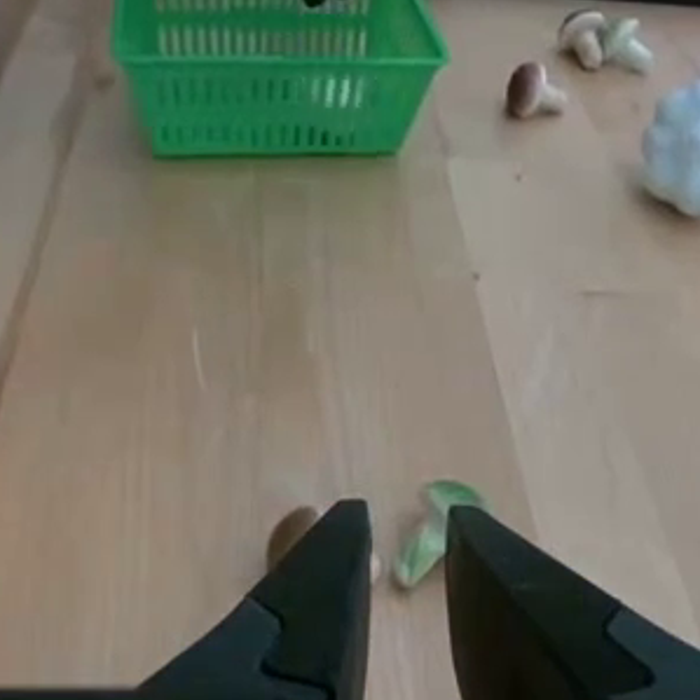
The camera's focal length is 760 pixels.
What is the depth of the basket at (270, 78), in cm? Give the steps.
Real span ≈ 14.0 cm
Edge pixels: (125, 66), (438, 66)
Span in the image = 438 - 125 = 313 px
Depth = focal length * real span / span in the image = 760 * 14.0 / 313 = 34.0 cm
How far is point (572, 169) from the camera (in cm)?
40.1
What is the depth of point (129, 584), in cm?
23.4
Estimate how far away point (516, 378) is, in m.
0.30
